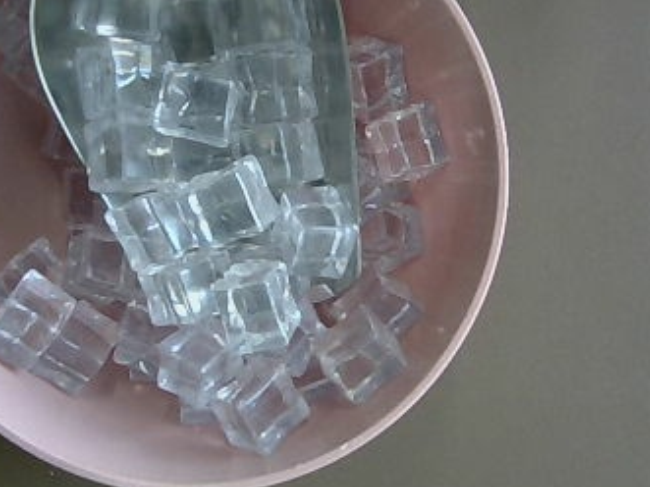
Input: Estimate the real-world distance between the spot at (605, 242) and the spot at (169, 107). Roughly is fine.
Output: Roughly 20 centimeters
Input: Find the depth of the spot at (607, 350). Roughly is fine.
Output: Roughly 39 centimeters
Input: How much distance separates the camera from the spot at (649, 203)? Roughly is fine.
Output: Roughly 39 centimeters
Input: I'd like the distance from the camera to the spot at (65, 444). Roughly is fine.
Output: Roughly 29 centimeters
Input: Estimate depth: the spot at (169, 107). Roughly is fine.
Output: Roughly 29 centimeters
